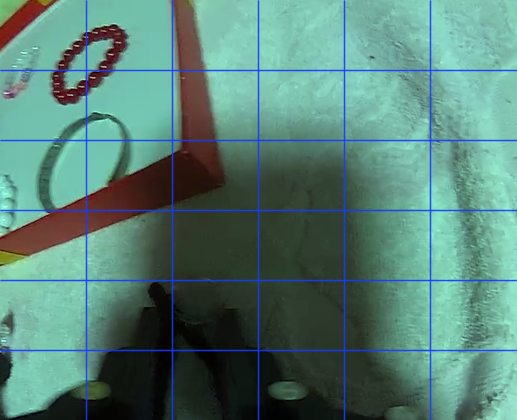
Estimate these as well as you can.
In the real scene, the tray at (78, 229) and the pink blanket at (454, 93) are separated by 6.9 in, point to point.
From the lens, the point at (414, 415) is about 2.8 in away.
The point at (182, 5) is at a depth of 7.2 in.
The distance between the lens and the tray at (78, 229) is 6.5 in.
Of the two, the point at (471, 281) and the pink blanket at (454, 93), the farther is the pink blanket at (454, 93).
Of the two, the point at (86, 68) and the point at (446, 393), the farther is the point at (86, 68).
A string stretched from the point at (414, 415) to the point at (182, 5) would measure 8.1 in.
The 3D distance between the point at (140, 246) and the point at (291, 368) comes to 3.2 in.
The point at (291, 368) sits 4.7 in from the camera.
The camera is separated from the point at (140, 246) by 6.2 in.
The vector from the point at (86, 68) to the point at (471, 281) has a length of 9.5 in.
